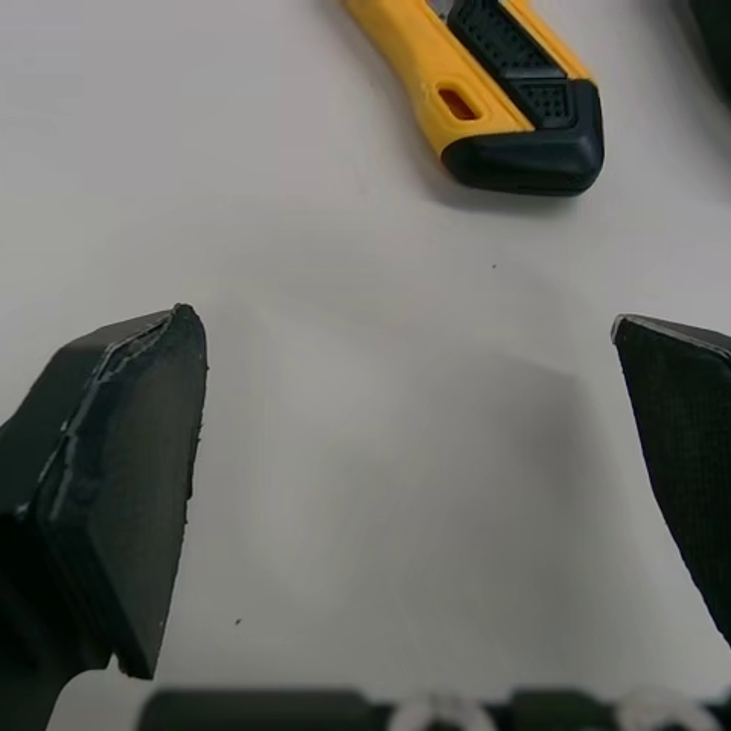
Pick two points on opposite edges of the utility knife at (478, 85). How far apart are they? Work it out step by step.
True span ≈ 3.4 cm
Endpoints: (417, 123), (557, 39)
Apparent span = √((557 - 417)² + (123 - 39)²) = 163 px
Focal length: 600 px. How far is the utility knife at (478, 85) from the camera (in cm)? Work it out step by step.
Depth = focal length · true span / apparent span = 600 · 3.4 / 163 = 12.5 cm
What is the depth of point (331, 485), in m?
0.10
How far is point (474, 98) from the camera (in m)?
0.12
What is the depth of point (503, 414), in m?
0.10
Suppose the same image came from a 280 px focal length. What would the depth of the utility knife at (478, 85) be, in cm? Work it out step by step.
Depth = focal length · true span / apparent span = 280 · 3.4 / 163 = 5.8 cm
